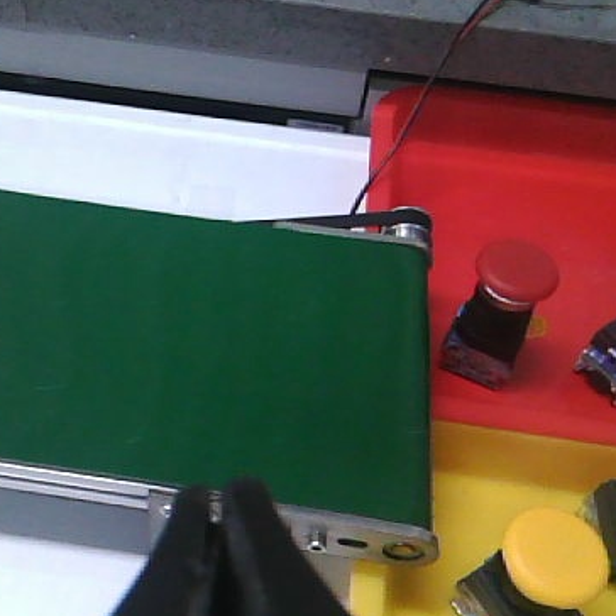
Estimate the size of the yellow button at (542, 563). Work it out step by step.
Physical size ~ 3.7 cm
Edge pixels: (511, 579), (598, 536)
Size in pixels = sqrt((598 - 511)**2 + (579 - 536)**2) = 97 px
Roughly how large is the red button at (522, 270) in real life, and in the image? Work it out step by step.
Physical size ~ 3.6 cm
Edge pixels: (478, 270), (557, 270)
Size in pixels = 557 - 478 = 79 px
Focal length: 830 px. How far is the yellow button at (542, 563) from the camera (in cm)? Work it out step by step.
Depth = focal length * physical size / size in pixels = 830 * 3.7 / 97 = 31.7 cm
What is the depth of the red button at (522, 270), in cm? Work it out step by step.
Depth = focal length * physical size / size in pixels = 830 * 3.6 / 79 = 37.8 cm
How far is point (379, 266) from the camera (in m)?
0.40
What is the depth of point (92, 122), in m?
0.57
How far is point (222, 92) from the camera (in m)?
0.57
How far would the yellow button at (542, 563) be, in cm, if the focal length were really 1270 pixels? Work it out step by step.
Depth = focal length * physical size / size in pixels = 1270 * 3.7 / 97 = 48.4 cm
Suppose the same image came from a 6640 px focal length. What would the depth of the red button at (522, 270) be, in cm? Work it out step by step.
Depth = focal length * physical size / size in pixels = 6640 * 3.6 / 79 = 302.6 cm
